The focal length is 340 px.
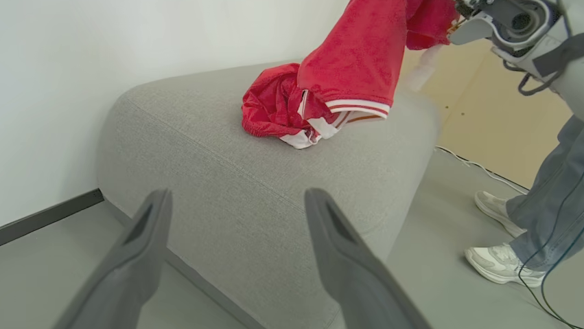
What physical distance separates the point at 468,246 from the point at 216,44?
102.7 centimetres

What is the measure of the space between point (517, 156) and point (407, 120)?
1.172 meters

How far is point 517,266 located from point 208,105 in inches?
40.34

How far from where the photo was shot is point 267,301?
528 millimetres

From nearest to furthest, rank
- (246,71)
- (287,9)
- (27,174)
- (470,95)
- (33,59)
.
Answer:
(33,59), (27,174), (246,71), (287,9), (470,95)

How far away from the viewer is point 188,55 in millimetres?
763

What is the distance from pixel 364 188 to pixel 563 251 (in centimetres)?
83.8

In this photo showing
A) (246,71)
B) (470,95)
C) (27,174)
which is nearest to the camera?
(27,174)

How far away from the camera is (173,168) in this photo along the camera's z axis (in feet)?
1.762

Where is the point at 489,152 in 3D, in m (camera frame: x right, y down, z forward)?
(0.983, -0.061, 1.806)

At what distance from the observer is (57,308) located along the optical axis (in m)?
0.538

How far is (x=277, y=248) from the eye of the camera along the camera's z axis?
48.6 cm

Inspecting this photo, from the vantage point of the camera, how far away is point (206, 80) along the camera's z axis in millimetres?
664

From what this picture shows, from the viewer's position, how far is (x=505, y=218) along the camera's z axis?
4.540 feet

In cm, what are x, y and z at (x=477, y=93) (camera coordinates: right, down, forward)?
(90.0, -34.5, 174.6)

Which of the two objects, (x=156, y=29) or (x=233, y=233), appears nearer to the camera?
(x=233, y=233)

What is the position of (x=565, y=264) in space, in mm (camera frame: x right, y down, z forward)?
(976, 356, 1304)

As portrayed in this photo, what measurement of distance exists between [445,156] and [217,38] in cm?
144.4

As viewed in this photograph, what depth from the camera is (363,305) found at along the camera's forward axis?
0.073m

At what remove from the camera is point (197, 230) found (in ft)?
1.792

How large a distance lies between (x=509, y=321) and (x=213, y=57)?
104.0 centimetres

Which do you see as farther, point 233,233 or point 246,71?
point 246,71

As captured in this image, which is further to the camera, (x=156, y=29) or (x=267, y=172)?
(x=156, y=29)
